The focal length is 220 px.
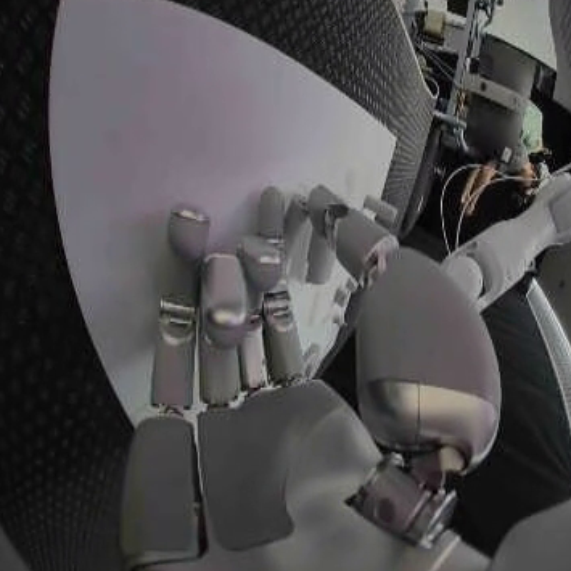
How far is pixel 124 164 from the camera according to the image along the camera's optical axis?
0.065m

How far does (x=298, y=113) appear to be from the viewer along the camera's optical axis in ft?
0.385

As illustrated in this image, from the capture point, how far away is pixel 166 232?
3.61 inches

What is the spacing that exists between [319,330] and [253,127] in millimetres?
273

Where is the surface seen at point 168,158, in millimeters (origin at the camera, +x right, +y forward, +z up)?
(-51, 77, 41)

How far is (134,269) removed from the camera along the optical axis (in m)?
0.086

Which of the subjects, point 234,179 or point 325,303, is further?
point 325,303

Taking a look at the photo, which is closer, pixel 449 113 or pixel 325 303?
pixel 325 303

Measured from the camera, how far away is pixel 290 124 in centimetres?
11.7

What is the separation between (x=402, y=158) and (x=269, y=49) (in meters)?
0.389

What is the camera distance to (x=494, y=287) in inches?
11.33

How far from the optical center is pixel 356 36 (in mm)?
121

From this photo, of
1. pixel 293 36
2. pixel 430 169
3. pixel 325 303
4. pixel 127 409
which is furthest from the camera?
pixel 430 169

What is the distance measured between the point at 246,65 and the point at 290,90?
0.110ft

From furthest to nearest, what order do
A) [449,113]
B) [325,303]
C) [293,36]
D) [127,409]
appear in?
1. [449,113]
2. [325,303]
3. [127,409]
4. [293,36]

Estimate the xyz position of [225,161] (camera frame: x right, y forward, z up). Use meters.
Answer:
(-0.031, 0.099, 0.049)

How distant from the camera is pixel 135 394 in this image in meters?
0.112

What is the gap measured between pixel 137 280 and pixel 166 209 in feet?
0.099

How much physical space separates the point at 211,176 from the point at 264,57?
0.187 ft

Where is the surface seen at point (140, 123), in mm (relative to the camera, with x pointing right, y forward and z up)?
(-57, 62, 47)

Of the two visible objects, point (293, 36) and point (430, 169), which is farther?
point (430, 169)

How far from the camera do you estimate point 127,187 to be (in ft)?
0.229

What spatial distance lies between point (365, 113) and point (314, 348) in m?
0.275
